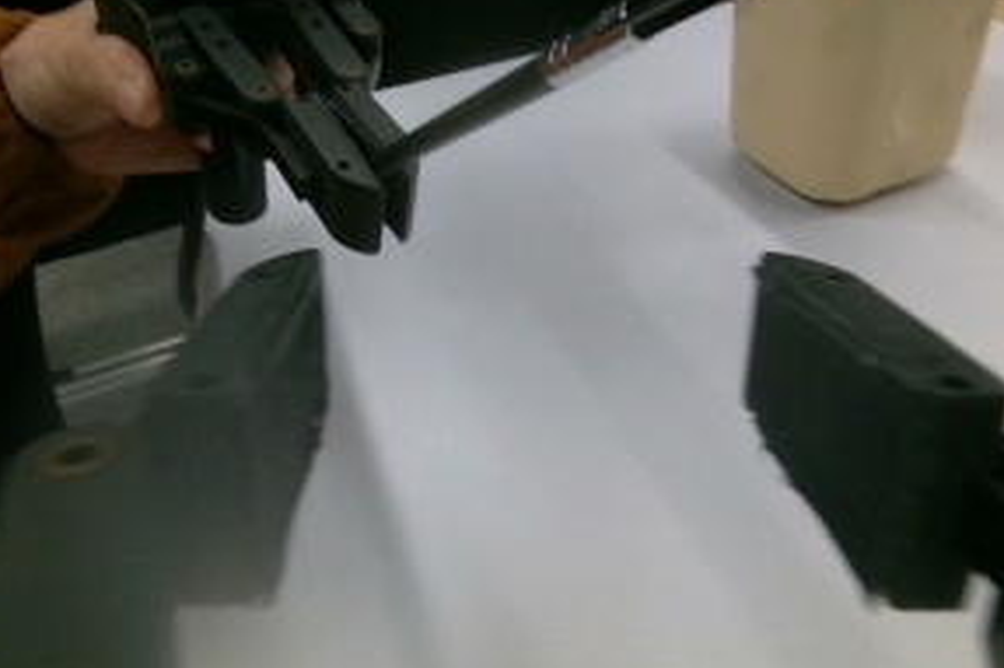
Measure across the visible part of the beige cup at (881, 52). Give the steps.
Actual size ≈ 10.1 cm
Edge pixels: (735, 14), (975, 77)
Size in pixels = √((975 - 735)² + (77 - 14)²) = 248 px
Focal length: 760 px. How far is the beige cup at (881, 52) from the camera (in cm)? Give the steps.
Depth = focal length × actual size / size in pixels = 760 × 10.1 / 248 = 31.0 cm
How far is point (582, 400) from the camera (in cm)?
27.9
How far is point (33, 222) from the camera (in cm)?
29.5
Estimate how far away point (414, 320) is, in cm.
33.2
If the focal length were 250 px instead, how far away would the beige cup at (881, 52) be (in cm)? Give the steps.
Depth = focal length × actual size / size in pixels = 250 × 10.1 / 248 = 10.2 cm
